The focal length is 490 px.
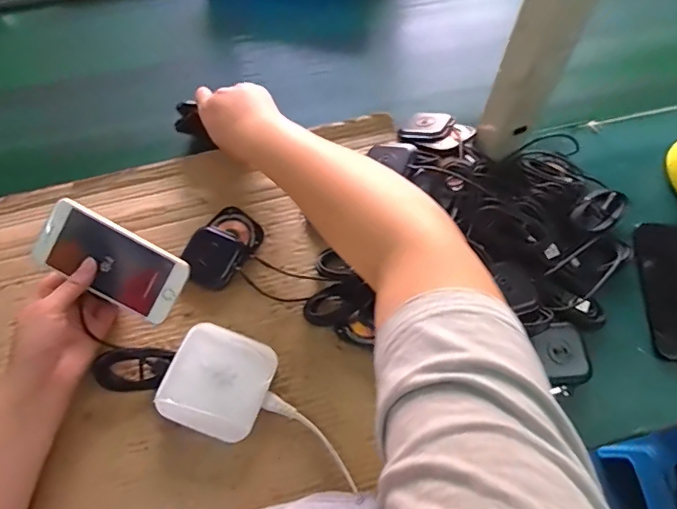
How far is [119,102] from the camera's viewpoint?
61.6cm

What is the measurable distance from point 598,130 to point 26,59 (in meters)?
0.80

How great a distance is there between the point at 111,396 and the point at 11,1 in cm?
62.3

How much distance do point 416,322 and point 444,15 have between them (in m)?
0.58

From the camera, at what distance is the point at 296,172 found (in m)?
0.41

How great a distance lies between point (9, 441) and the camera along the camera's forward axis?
15.69 inches

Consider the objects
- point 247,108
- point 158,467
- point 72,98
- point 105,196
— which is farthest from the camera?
point 72,98

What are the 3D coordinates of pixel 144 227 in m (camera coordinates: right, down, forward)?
(-0.213, -0.030, 0.534)

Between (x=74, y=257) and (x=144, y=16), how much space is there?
42.1 cm

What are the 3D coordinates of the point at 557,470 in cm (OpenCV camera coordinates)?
(8.7, 8.6, 19.4)

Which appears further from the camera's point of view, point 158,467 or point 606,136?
point 606,136

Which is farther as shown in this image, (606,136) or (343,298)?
(606,136)

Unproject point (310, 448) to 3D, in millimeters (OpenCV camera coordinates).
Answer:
(-25, 174, 437)

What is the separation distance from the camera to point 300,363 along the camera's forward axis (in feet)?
1.54

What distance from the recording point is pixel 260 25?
2.252ft

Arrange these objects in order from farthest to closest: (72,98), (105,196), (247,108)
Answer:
(72,98) → (105,196) → (247,108)

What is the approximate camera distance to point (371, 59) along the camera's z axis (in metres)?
0.67

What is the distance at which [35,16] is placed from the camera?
2.359ft

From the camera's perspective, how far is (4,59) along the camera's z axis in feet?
2.38

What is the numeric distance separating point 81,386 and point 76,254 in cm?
12.3

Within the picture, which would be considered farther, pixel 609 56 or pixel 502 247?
pixel 609 56

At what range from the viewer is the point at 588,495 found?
194mm

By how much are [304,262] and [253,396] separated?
148 mm
